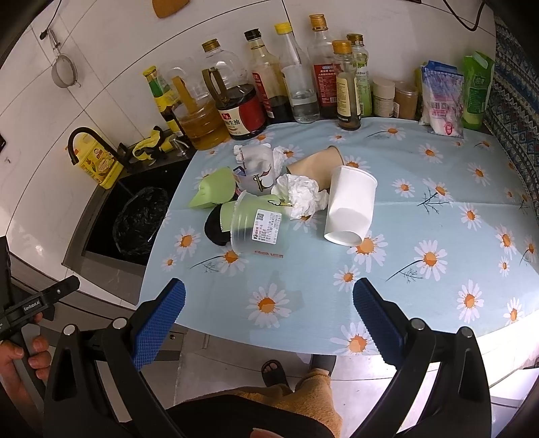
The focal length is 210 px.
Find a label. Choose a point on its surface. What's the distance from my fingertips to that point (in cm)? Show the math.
Where the fingertips would meet: pixel (268, 281), depth ≈ 12.9 cm
Label: pixel (259, 224), depth ≈ 24.8 cm
Ahead = object depth - fingertip depth = 24.8 - 12.9 = 11.9 cm
Right of the fingertips ≈ -0.9 cm
Down from the fingertips ≈ -3.6 cm
Straight-line distance = √(ahead² + right² + down²) = √(11.9² + (-0.9)² + (-3.6)²) = 12.5 cm
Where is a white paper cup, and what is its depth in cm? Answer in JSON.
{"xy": [350, 206], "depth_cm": 24.6}
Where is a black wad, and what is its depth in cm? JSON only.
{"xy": [214, 226], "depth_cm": 31.6}
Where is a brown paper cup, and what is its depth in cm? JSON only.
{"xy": [317, 167], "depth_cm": 30.3}
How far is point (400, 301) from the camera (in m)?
0.216
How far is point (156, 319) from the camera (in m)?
0.077
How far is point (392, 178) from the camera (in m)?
0.307
